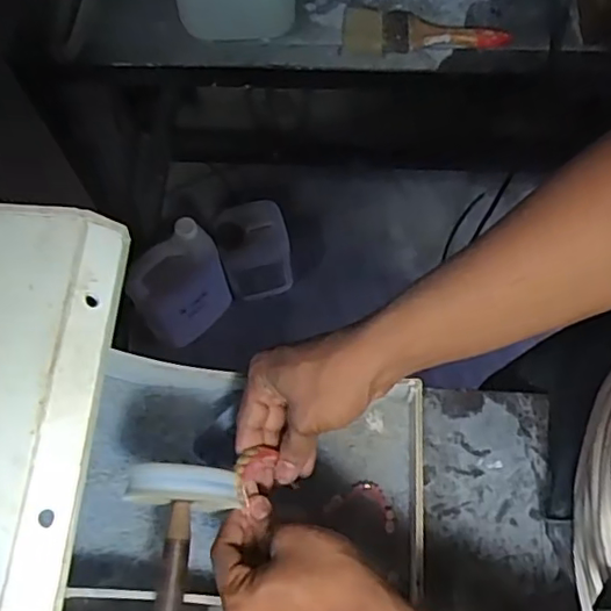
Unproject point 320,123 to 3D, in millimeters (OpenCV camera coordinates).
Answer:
(31, -383, 1392)

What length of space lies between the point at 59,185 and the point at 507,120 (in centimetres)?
91.8

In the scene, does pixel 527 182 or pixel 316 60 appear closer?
pixel 316 60

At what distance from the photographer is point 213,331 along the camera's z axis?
1.386 meters

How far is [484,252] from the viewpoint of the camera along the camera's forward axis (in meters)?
0.415

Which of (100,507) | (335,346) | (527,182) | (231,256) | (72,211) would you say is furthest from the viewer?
(527,182)

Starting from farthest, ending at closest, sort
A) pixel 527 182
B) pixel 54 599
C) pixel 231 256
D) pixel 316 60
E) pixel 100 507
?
pixel 527 182 > pixel 231 256 > pixel 316 60 > pixel 100 507 > pixel 54 599

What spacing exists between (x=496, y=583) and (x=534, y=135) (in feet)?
3.648

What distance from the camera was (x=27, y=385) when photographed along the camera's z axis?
0.964 ft

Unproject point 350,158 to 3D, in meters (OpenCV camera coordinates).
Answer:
(0.097, -0.320, 1.441)

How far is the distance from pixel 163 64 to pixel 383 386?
0.527 meters

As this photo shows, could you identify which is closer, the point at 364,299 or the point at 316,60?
the point at 316,60

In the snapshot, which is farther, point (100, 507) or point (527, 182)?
point (527, 182)

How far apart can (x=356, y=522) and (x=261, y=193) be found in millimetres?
1141

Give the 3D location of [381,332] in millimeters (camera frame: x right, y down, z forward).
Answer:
(50, 18, 440)

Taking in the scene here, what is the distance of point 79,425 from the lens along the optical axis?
11.82 inches

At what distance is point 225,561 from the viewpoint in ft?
1.448

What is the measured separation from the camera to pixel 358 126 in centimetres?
140.2

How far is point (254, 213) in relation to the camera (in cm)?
130.3

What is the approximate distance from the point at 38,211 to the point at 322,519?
0.363 meters

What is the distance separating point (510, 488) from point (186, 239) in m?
0.774

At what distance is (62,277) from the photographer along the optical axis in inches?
12.37

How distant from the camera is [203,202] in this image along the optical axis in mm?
1606
